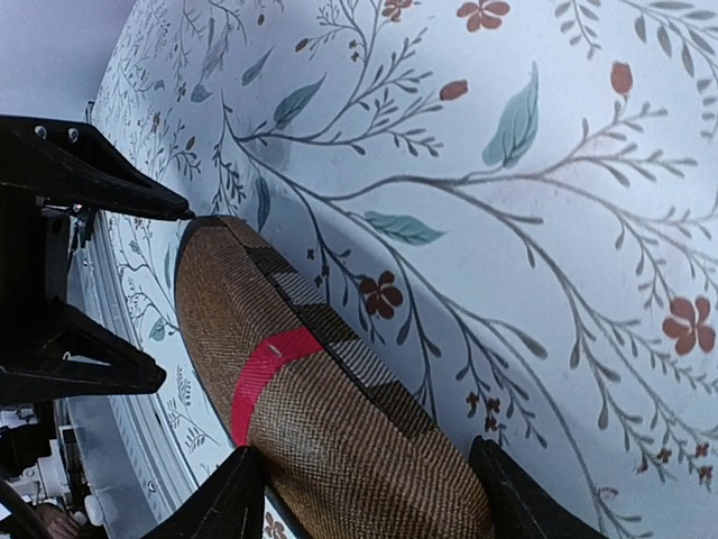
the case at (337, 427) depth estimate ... 0.079 m
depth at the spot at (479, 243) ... 0.099 m
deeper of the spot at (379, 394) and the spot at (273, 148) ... the spot at (273, 148)
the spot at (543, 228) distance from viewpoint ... 0.088 m
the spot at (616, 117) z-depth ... 0.075 m
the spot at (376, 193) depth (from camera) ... 0.121 m
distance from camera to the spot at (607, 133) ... 0.077 m
